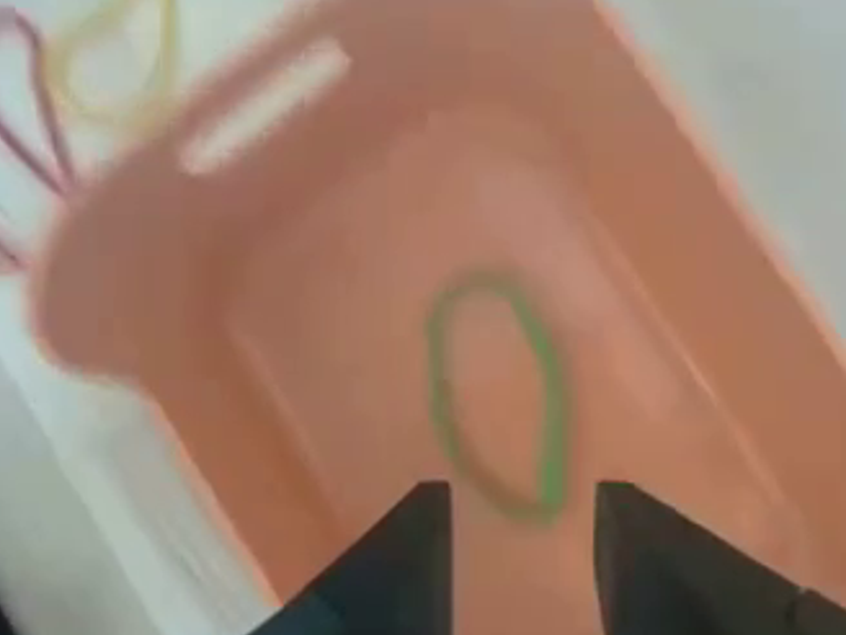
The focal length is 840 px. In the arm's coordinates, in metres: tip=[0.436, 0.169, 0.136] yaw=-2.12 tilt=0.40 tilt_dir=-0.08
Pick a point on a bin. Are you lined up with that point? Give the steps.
Bin: pixel (638, 442)
Going straight down, the gripper lands at: (549, 447)
Offset right in the picture ≈ 0.025 m
Offset up in the picture ≈ 0.001 m
Picture right, in the arm's axes = (cos(yaw), sin(yaw)) = (cos(-2.12), sin(-2.12)) = (-0.522, -0.853)
Picture up, in the arm's axes = (-sin(yaw), cos(yaw)) = (0.853, -0.522)
Move = offset right × picture right + offset up × picture up = 0.025 × (-0.522, -0.853) + 0.001 × (0.853, -0.522) = (-0.012, -0.022) m
Goal = tip + move = (0.436, 0.169) + (-0.012, -0.022) = (0.424, 0.147) m
Distance to move = √((-0.012)² + (-0.022)²) = 0.025 m
Lined up (within 0.02 m)? 0.025 ≥ 0.02, so no
